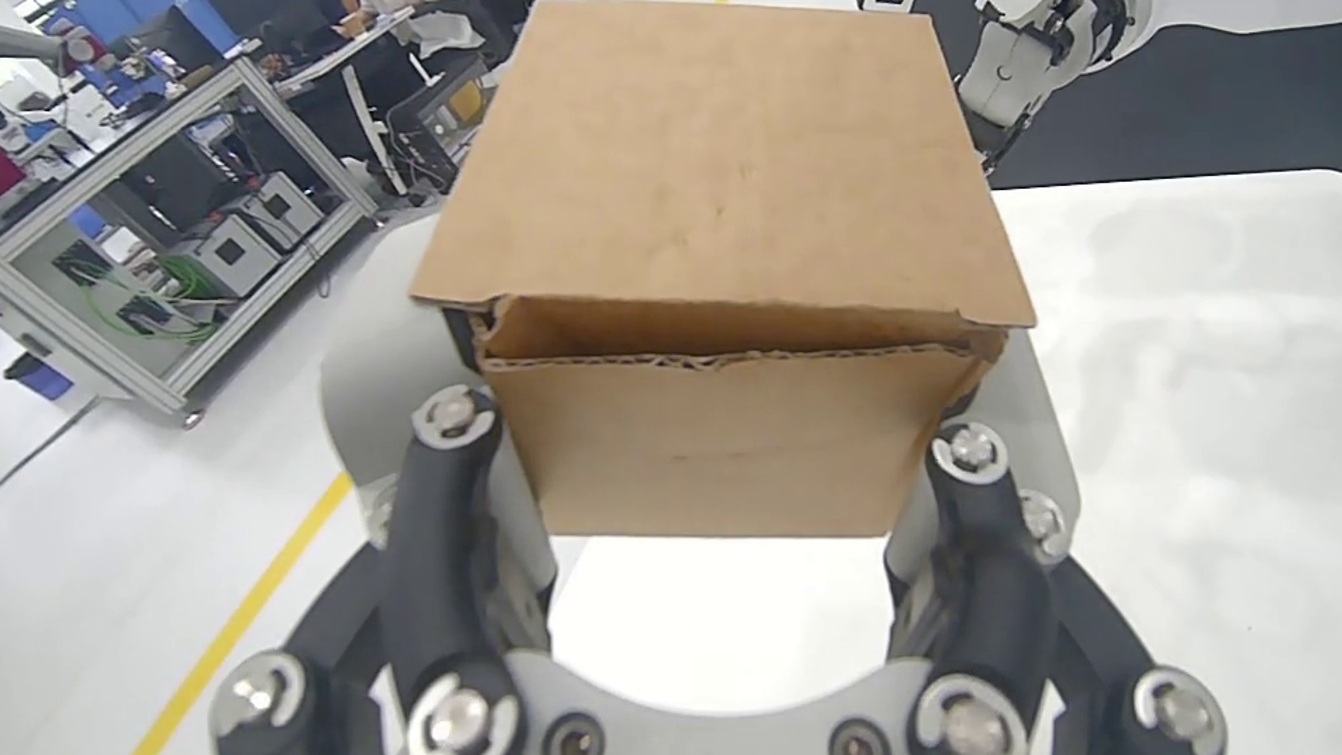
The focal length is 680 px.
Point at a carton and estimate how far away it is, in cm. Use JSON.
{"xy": [725, 259], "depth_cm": 9.5}
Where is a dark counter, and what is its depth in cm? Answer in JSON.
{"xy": [1225, 96], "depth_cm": 106.7}
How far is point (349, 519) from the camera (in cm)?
175.1
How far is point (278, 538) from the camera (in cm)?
181.9
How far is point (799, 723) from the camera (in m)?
0.06
